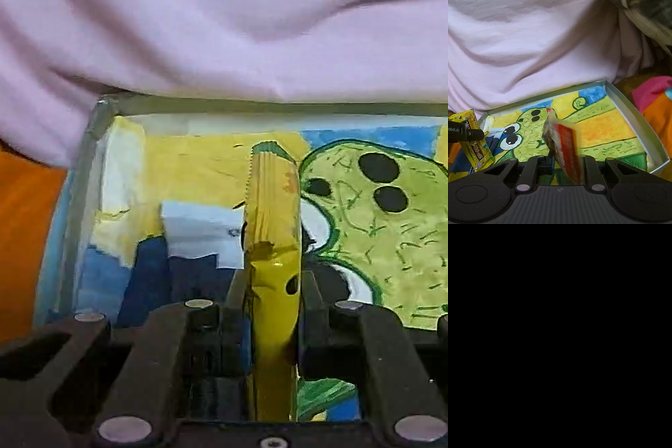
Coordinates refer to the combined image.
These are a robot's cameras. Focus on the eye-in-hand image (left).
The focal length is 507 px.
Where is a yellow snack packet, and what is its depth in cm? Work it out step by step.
Pixel: (272, 231)
Edges: (247, 283), (299, 283)
Apparent span = 299 − 247 = 52 px
True span ≈ 1.2 cm
Depth = focal length × true span / apparent span = 507 × 1.2 / 52 = 11.7 cm
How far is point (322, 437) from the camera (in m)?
0.06
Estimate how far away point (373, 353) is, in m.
0.08
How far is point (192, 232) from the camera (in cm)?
23.8
